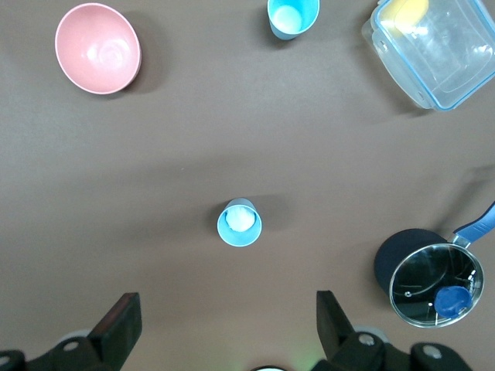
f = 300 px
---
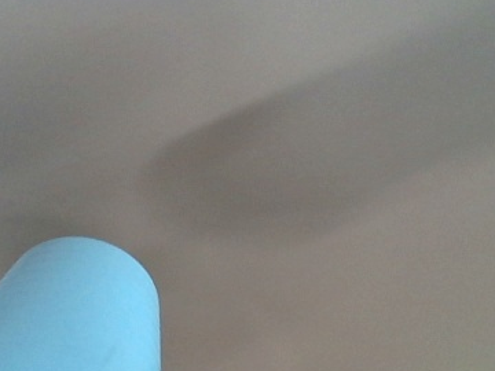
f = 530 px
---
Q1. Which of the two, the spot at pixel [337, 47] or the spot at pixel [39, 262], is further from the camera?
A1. the spot at pixel [337, 47]

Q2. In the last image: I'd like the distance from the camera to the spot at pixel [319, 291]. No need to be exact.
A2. Approximately 302 mm.

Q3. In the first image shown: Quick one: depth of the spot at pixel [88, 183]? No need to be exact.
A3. Looks like 582 mm.

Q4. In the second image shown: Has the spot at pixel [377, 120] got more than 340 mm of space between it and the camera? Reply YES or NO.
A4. NO

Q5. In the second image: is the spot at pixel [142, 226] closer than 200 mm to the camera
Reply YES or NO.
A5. NO

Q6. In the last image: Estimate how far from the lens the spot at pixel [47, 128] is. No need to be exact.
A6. About 240 mm.

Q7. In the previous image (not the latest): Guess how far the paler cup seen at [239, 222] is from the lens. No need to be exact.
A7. That's 571 mm.

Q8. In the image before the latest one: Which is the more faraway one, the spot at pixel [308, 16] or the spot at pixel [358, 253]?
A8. The spot at pixel [358, 253] is further.

